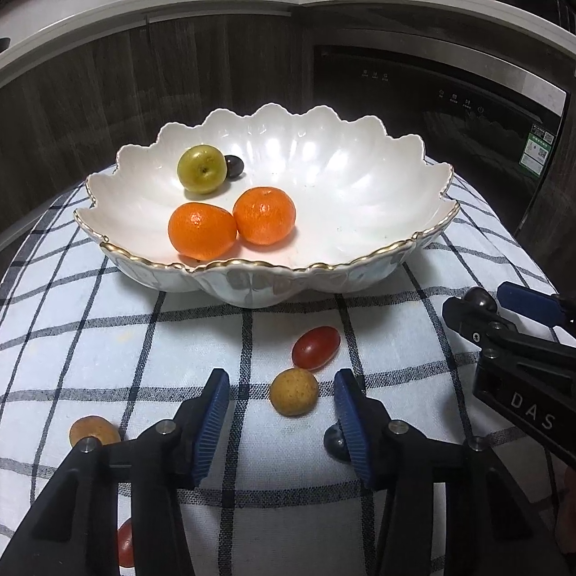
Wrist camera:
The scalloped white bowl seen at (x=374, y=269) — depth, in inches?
Roughly 4.5 inches
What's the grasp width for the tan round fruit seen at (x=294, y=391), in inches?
Roughly 0.9 inches
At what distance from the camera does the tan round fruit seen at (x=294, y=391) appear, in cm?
Roughly 11.9 centimeters
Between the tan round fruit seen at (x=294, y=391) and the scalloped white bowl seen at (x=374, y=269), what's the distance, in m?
Roughly 0.065 meters
